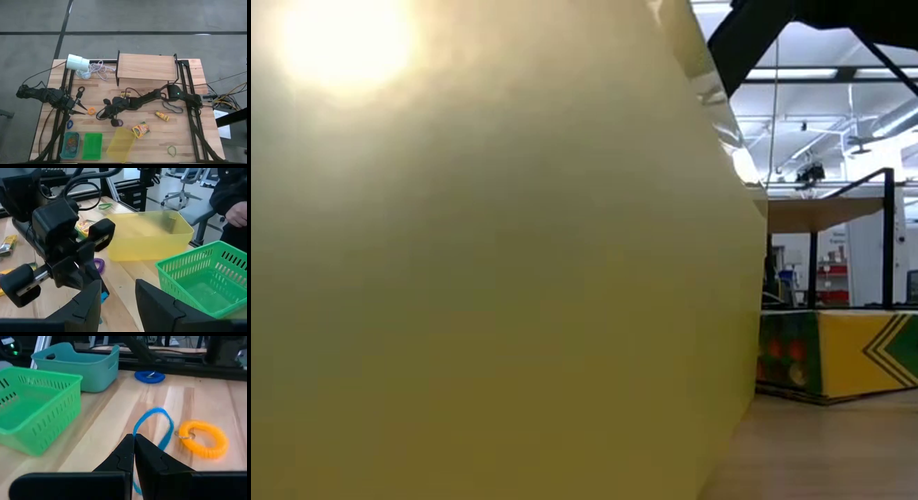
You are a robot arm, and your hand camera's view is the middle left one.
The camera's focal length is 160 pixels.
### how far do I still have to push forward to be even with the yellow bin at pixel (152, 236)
216 millimetres in the pointing direction.

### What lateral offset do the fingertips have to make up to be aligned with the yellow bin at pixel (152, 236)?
Roughly 85 millimetres right.

